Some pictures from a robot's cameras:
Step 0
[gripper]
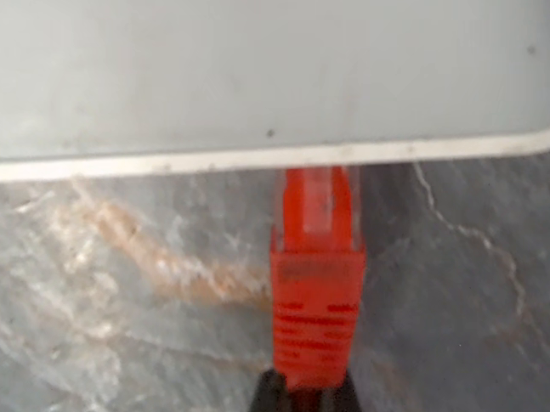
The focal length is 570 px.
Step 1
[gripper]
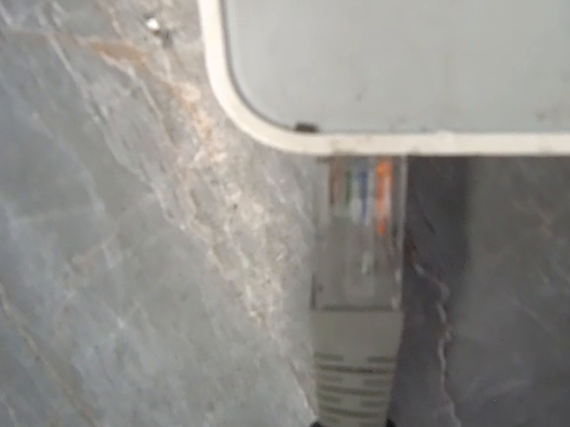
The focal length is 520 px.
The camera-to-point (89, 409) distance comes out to 12 centimeters.
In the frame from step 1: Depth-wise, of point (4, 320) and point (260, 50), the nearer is point (260, 50).
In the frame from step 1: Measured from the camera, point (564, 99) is 6 centimeters away.
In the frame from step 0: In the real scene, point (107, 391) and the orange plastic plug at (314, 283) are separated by 5 centimeters, point to point.
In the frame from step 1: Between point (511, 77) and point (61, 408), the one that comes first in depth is point (511, 77).
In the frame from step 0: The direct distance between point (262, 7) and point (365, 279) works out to 5 centimeters.
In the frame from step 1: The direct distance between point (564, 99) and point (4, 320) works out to 11 centimeters.
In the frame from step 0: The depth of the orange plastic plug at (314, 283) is 8 centimeters.
